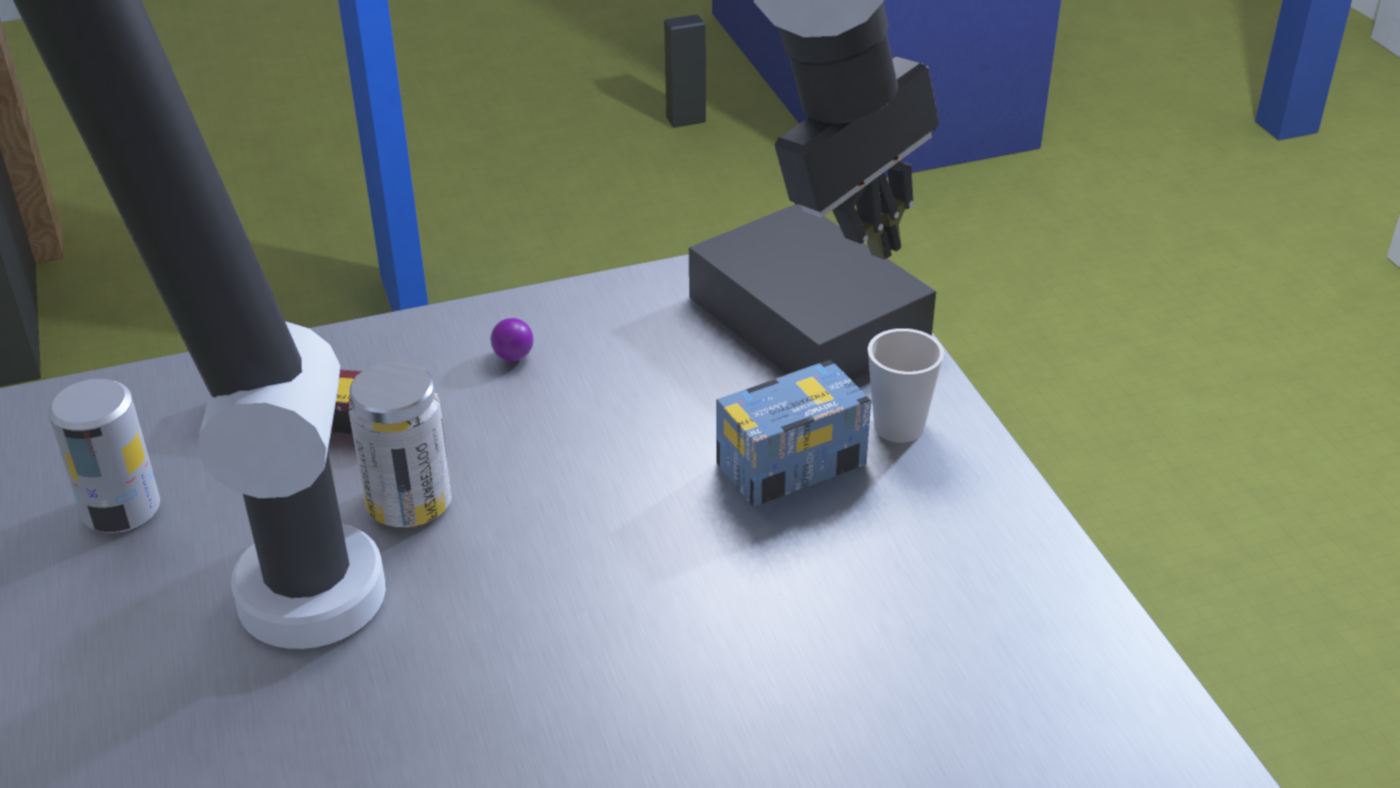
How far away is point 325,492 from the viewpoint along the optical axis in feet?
4.128

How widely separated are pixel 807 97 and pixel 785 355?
0.511m

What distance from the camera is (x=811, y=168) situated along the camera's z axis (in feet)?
3.537

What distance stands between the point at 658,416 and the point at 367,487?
0.930 feet

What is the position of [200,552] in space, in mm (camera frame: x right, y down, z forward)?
(-421, 133, 1391)

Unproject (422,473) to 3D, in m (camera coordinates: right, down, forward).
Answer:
(-0.231, 0.066, 1.377)

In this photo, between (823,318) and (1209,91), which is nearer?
(823,318)

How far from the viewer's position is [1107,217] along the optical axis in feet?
11.061

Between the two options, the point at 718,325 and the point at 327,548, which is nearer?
the point at 327,548

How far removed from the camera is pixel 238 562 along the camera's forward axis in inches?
52.49

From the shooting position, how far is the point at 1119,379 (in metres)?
2.951

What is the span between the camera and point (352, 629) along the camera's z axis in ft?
4.295

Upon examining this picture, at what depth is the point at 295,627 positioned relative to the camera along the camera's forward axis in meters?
1.284

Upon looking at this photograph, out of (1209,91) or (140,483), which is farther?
(1209,91)

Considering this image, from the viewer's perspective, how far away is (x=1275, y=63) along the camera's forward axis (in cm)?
355.8

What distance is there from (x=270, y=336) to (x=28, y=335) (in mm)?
1976

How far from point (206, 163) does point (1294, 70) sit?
293.7 centimetres

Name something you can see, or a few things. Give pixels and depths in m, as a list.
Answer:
- can [104, 455]: 1.355 m
